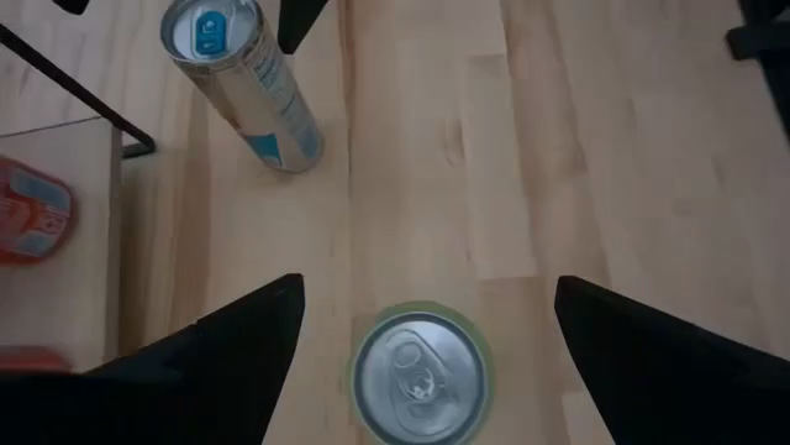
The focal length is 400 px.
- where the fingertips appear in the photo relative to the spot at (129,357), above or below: above
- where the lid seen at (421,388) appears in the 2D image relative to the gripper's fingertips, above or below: below
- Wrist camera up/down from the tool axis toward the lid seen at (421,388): down
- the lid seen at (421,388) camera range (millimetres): 156
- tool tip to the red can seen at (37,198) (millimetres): 268
